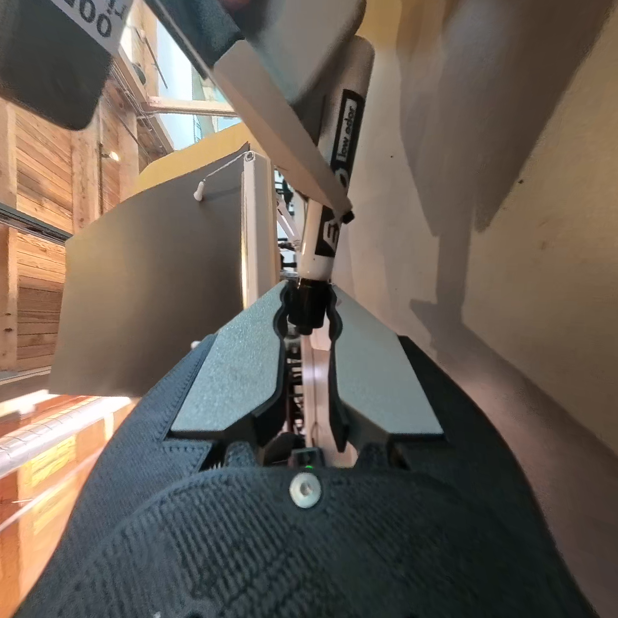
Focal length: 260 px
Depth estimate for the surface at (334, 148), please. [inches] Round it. roughly 4 in
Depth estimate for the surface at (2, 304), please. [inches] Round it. roughly 93 in
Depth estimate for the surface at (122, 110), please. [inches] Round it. roughly 186 in
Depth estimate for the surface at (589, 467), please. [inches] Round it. roughly 3 in
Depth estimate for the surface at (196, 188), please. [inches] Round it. roughly 13 in
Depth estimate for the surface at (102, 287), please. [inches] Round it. roughly 16 in
